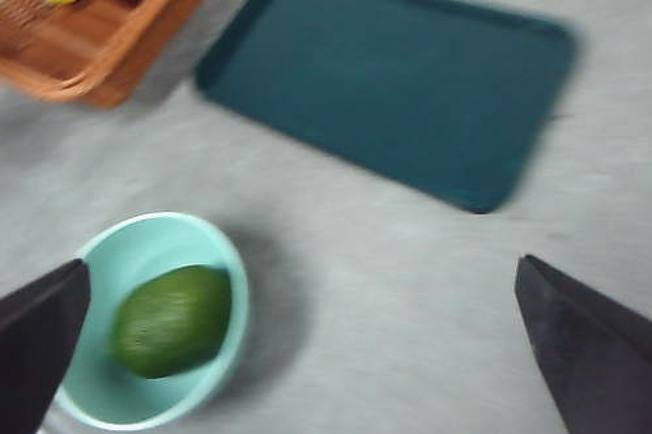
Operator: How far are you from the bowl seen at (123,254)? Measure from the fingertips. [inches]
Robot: 11.0 in.
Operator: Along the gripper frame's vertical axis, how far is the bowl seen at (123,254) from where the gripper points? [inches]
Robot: Down 5.3 in.
